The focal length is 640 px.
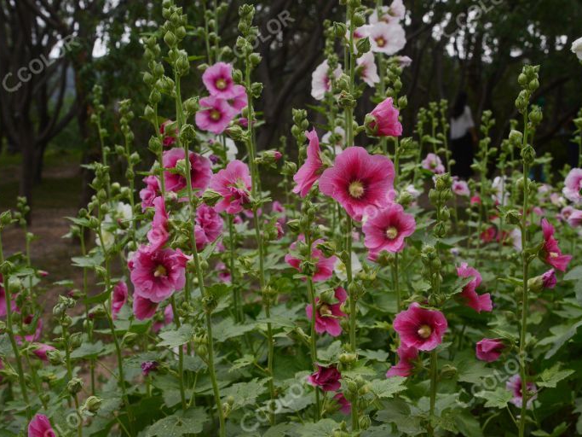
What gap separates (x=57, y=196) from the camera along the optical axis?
14.9 metres

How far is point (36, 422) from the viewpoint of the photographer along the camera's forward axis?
1.86m

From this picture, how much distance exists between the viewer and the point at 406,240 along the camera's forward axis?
2517 mm

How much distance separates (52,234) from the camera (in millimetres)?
9924

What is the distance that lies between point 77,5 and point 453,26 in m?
7.23

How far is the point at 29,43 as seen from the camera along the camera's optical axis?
34.9ft

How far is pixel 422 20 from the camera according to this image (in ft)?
38.3

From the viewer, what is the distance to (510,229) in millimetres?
3653

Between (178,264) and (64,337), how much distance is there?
46cm

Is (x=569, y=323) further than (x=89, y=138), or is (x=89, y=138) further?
(x=89, y=138)

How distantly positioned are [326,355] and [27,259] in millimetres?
1572

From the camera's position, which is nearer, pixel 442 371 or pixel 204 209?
pixel 442 371

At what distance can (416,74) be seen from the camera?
13365 millimetres

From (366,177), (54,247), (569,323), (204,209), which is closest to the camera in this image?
(366,177)

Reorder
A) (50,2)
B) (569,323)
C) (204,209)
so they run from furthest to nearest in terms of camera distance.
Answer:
(50,2) > (569,323) > (204,209)

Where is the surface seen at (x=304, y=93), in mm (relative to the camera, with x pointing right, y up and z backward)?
(397, 3639, -18640)

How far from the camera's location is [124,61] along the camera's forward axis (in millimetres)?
7173

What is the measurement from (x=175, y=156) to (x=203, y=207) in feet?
0.65

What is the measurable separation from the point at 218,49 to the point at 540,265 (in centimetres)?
219

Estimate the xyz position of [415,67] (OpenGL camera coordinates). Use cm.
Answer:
(260, 314, -1335)

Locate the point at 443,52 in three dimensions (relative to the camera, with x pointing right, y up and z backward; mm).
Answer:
(3814, 4145, -15990)

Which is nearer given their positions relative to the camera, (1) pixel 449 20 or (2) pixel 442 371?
(2) pixel 442 371

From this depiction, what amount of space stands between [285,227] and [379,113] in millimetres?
3103
